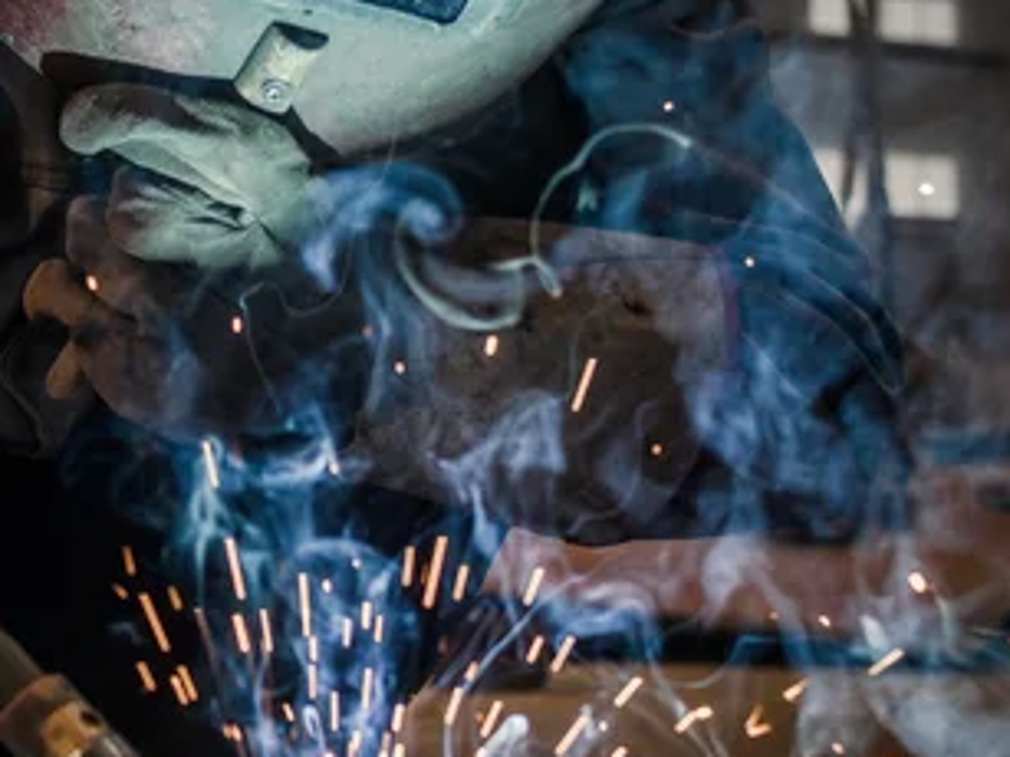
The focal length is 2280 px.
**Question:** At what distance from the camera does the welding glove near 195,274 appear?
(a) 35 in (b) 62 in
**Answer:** a

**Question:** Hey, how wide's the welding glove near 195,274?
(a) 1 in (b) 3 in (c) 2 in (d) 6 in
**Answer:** d

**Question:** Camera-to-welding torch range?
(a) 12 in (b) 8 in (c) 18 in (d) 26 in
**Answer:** d

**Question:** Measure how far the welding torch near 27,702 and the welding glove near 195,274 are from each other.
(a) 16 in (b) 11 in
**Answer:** b

